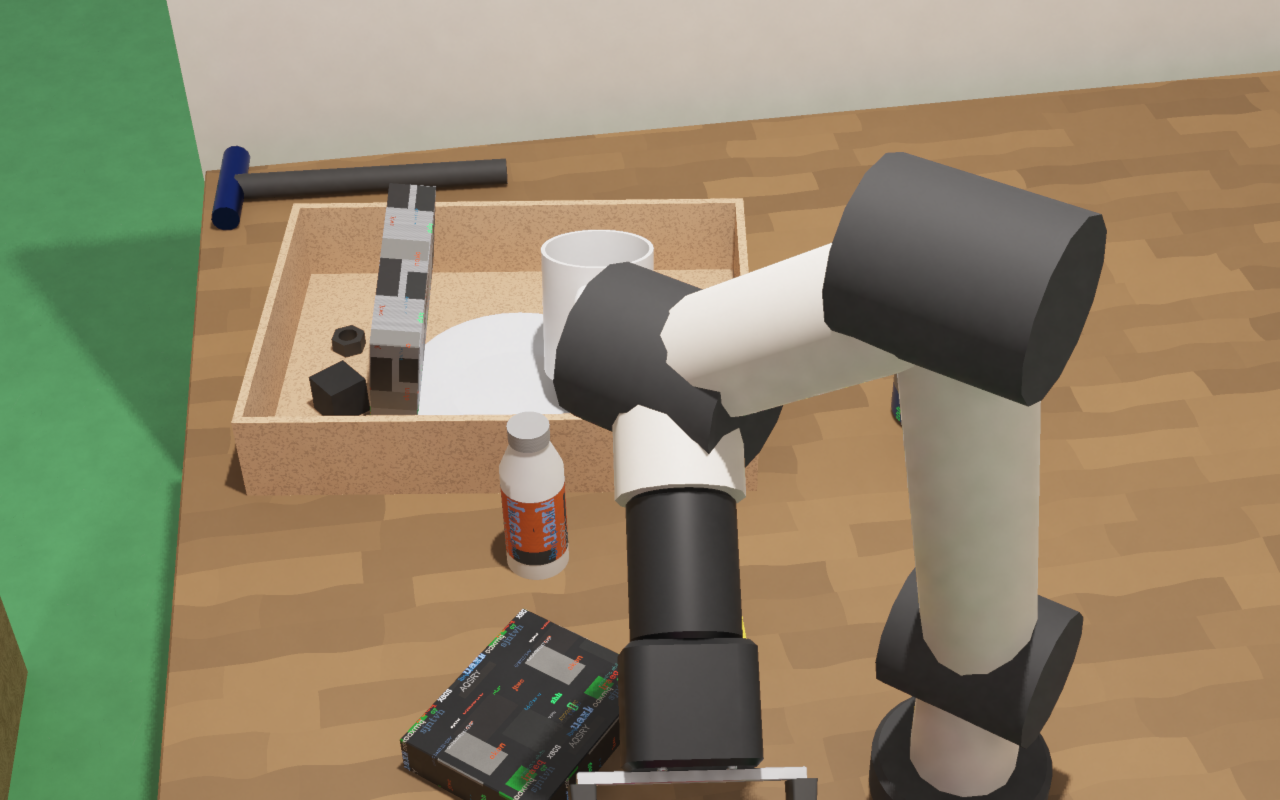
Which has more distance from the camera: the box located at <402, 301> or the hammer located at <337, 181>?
The hammer, it's more distant.
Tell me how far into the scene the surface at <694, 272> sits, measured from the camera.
The camera is 1.58 metres from the surface at <694, 272>.
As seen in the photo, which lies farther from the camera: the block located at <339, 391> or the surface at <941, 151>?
I think the surface at <941, 151>.
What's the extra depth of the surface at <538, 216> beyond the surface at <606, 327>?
The gap is 0.66 metres.
